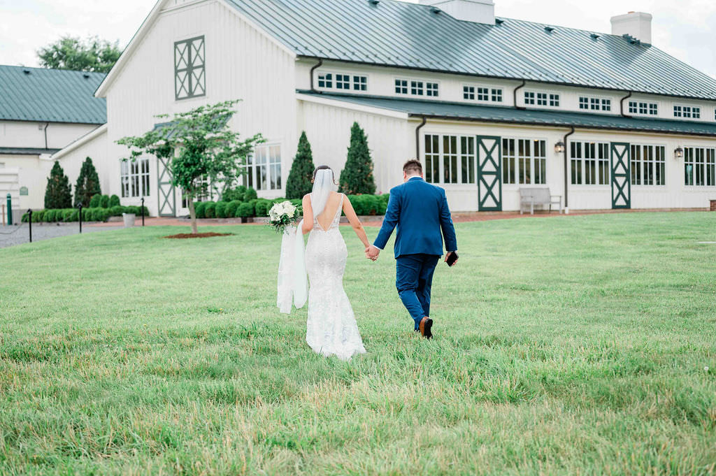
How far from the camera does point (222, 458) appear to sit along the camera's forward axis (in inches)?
159

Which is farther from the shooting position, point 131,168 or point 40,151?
point 40,151

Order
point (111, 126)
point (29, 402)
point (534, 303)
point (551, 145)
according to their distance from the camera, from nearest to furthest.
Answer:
point (29, 402) → point (534, 303) → point (551, 145) → point (111, 126)

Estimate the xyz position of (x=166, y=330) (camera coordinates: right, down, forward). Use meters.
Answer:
(-1.84, 0.90, 7.87)

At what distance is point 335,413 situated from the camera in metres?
4.81

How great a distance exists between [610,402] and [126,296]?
7411 mm

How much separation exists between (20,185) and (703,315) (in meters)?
39.5

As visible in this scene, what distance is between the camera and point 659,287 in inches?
404

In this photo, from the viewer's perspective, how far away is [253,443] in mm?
4309

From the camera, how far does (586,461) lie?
3852 mm

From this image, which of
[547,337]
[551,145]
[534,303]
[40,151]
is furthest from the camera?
[40,151]

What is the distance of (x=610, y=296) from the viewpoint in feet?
31.9

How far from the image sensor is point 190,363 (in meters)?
6.31

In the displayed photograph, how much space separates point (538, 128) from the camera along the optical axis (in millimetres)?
30000

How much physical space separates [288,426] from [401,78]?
27363mm

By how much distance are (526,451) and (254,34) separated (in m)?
27.5

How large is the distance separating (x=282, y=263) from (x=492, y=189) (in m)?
22.2

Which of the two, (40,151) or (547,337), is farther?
(40,151)

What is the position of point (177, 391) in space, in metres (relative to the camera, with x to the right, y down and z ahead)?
(-1.19, 1.02, 5.40)

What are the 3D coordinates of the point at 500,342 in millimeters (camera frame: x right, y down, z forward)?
(1203, 882, 6879)

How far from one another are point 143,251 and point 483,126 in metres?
14.5

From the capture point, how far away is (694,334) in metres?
6.98

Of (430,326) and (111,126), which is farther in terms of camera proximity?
(111,126)
